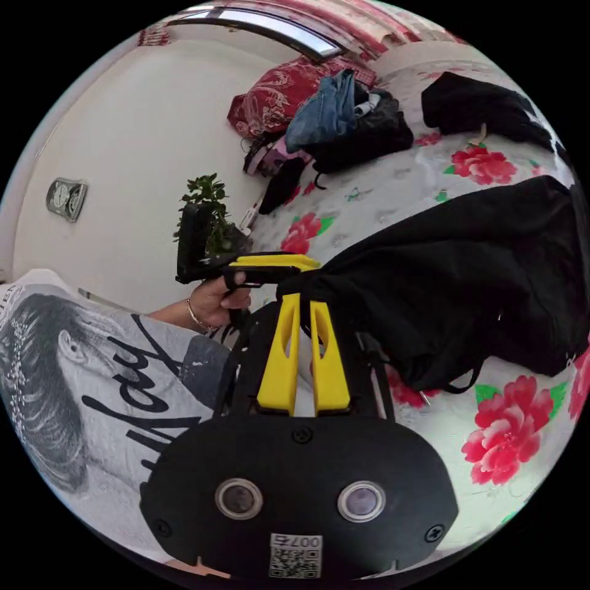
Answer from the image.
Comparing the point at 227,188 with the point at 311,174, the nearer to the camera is the point at 311,174.
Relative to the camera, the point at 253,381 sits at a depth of 0.066 meters.
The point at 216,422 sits 0.047 meters from the camera.
